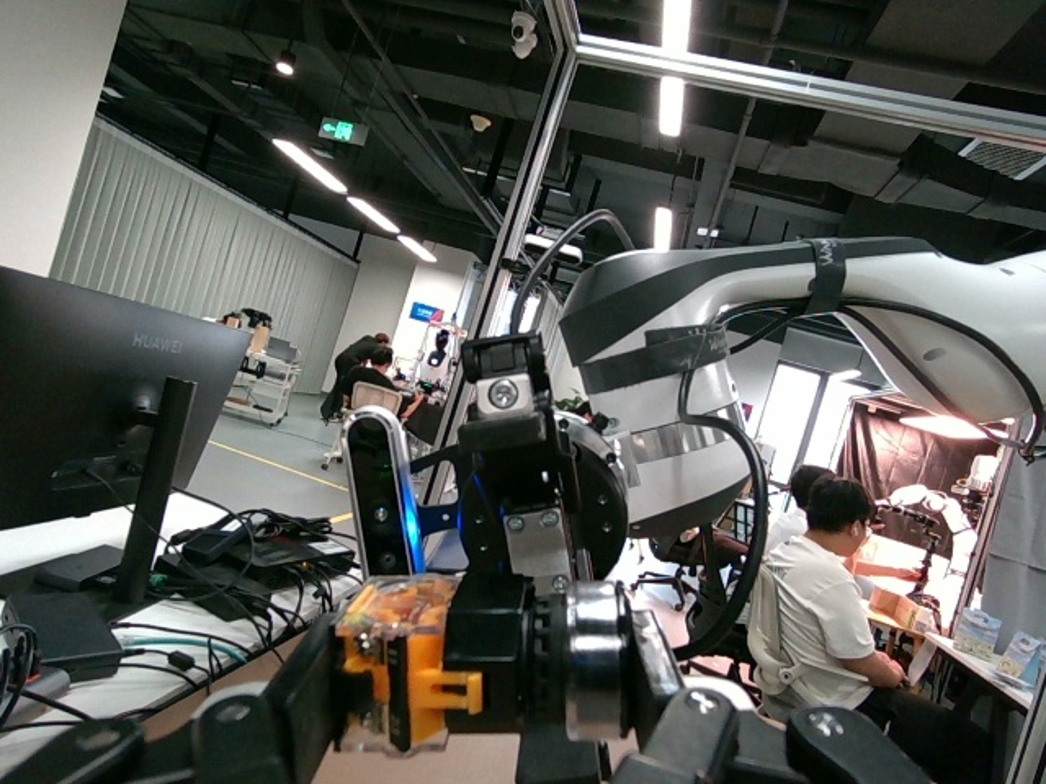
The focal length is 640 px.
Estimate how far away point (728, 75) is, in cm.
126.6
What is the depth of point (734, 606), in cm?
30.8
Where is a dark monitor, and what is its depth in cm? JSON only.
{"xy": [89, 358], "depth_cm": 80.6}
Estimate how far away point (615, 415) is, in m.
0.36
